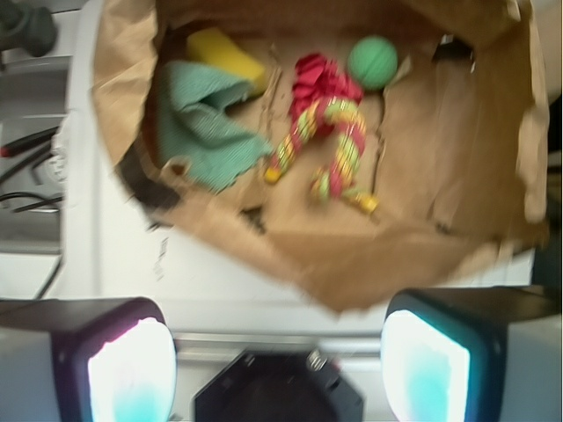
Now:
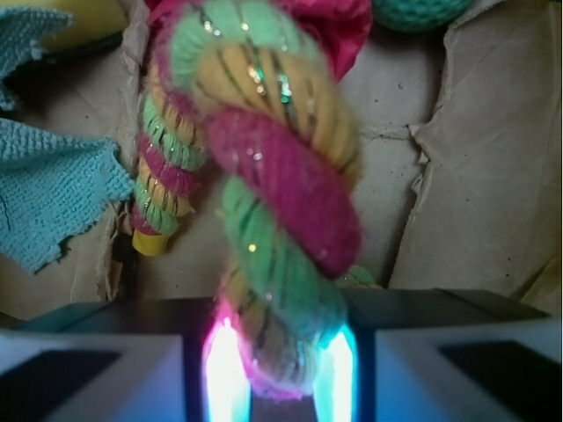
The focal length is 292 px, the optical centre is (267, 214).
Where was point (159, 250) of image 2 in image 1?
[277, 178]
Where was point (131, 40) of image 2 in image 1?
[268, 95]
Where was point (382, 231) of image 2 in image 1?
[368, 171]
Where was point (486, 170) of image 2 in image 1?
[409, 143]
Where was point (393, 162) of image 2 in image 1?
[369, 141]
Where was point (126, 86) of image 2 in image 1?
[263, 113]
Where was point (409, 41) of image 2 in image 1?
[371, 94]
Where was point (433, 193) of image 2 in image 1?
[387, 153]
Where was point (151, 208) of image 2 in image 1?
[283, 158]
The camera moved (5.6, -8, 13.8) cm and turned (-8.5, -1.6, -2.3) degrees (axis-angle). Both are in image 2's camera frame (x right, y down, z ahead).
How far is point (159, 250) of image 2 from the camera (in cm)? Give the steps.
Match in image 1: (277, 178)
Lens distortion: small
With the camera's turn undone = (277, 178) rotated by (8.5, 1.6, 2.3) degrees = (288, 133)
Disparity in x = 288 - 159 = 129 px
Pixels from centre = 288 - 267 = 21 px
Depth = (focal length × move right - pixels from centre × move ahead) / disparity = (292 × 5.6 - 21 × 13.8) / 129 = (1635.2 - 289.8) / 129 = 1345.4 / 129 = 10.4 cm
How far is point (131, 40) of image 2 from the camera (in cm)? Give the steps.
Match in image 1: (268, 95)
Lens distortion: too large to triangulate
Depth ≈ 9.1 cm
